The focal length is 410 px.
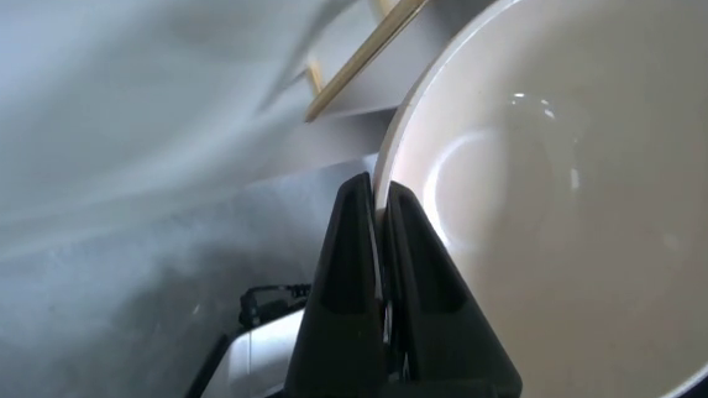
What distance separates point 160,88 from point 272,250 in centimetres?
59.3

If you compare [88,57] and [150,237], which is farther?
[150,237]

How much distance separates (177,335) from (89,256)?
0.668 ft

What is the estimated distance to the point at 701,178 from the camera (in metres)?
0.161

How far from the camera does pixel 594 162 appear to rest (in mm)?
179

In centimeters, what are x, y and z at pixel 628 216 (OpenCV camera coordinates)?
(12.2, 0.8, 17.8)

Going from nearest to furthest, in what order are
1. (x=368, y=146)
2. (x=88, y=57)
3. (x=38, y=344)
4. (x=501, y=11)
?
(x=501, y=11)
(x=88, y=57)
(x=38, y=344)
(x=368, y=146)

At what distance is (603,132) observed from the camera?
6.84 inches

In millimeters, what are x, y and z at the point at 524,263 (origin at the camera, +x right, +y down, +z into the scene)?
(79, 30, 185)

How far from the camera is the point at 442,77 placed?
0.453ft

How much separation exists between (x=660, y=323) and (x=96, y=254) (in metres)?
0.740

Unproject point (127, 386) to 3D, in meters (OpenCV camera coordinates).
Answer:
(-0.389, 0.322, 0.665)

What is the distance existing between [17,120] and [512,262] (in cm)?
28.9

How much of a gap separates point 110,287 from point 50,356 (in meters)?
0.132

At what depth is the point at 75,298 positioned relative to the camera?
0.633m

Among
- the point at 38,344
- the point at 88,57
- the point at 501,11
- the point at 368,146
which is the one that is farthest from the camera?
the point at 368,146

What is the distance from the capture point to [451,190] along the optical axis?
174mm

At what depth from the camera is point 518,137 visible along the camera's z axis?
17.7 centimetres

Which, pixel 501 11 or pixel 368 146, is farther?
pixel 368 146

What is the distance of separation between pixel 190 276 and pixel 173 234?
0.277 ft

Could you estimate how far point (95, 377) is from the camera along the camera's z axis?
642 millimetres

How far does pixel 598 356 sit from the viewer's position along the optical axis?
0.168 m

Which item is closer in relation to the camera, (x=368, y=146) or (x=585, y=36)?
(x=585, y=36)
